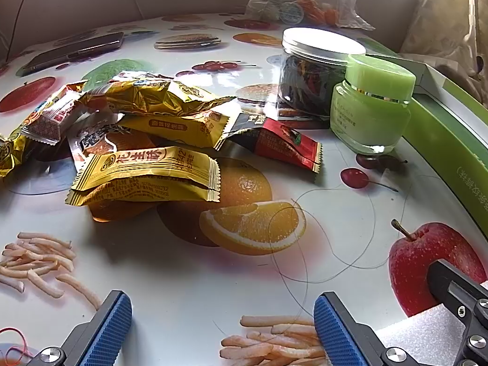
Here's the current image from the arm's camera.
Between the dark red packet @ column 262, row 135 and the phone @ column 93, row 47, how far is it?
33.3 centimeters
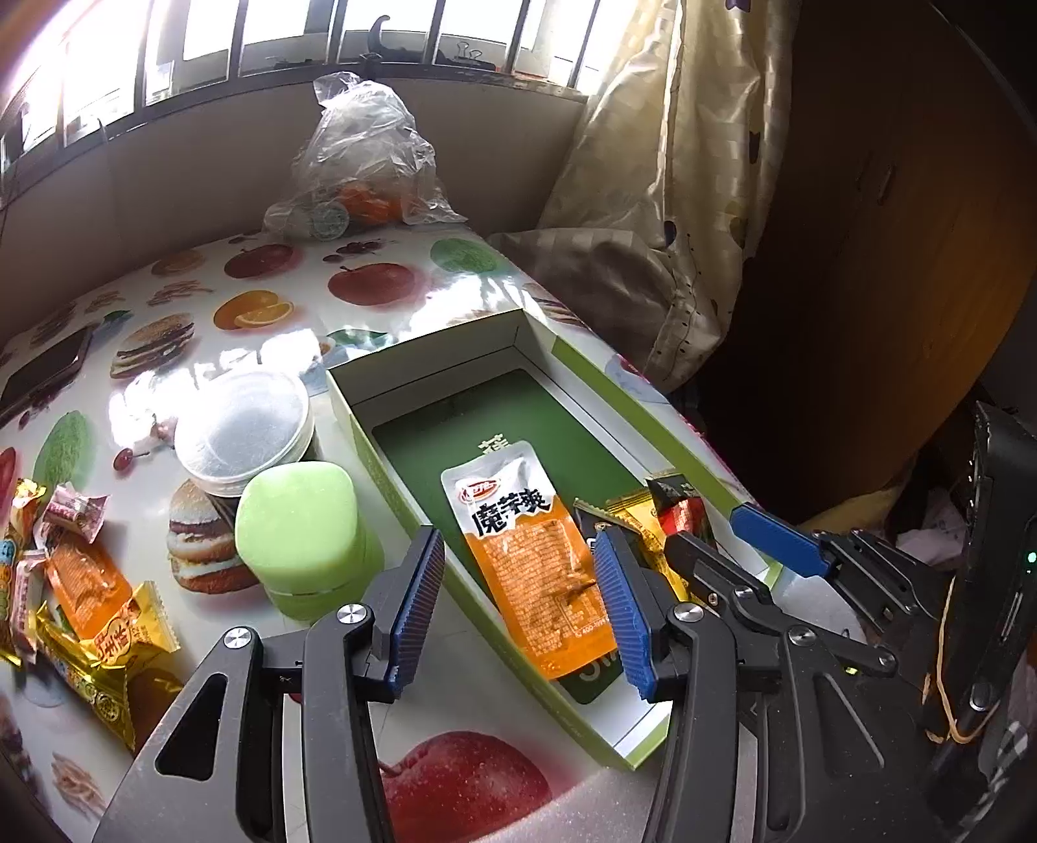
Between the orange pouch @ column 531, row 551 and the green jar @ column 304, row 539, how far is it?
10.4 centimeters
